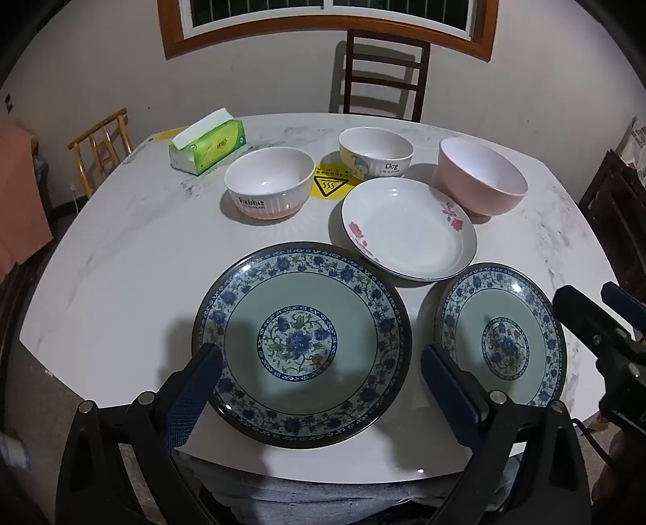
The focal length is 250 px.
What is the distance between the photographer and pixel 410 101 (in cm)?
93.3

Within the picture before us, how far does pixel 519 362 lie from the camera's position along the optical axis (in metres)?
0.196

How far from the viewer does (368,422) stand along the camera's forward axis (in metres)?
0.165

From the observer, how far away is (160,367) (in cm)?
20.5

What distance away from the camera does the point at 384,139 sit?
361 mm

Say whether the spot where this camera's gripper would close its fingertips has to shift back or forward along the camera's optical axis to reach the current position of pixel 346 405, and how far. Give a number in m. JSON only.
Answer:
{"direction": "forward", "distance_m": 0.053}

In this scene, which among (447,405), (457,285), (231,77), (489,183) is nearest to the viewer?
(447,405)

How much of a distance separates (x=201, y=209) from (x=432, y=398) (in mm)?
381

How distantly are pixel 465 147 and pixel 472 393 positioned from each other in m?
0.404

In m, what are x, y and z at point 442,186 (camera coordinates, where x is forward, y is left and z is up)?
(0.319, -0.178, 0.130)

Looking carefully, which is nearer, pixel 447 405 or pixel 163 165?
pixel 447 405

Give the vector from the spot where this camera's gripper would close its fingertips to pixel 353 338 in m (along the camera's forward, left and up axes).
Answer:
(0.091, -0.030, -0.023)

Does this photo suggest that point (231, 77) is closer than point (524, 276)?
No

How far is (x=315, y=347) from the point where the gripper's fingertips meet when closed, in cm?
9.2

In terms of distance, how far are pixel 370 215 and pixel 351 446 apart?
0.263 metres

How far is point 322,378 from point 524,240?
37.7cm

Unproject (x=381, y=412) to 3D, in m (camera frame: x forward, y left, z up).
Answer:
(0.168, -0.046, -0.107)

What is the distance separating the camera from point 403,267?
0.267 meters

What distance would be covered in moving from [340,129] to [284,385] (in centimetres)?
51.5

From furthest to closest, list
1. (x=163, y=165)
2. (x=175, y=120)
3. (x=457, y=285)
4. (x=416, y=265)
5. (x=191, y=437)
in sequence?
(x=175, y=120), (x=163, y=165), (x=416, y=265), (x=457, y=285), (x=191, y=437)

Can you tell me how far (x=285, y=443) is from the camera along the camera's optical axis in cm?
15.6

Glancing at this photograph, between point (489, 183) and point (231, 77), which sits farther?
point (231, 77)

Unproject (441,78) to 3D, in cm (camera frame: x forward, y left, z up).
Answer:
(79.3, -56.1, 92.4)

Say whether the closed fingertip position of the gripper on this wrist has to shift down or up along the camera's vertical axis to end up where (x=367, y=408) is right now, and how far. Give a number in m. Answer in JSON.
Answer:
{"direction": "down", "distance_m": 0.072}

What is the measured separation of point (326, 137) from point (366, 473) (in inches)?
21.43

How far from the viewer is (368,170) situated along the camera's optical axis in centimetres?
31.7

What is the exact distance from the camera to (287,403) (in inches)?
7.39
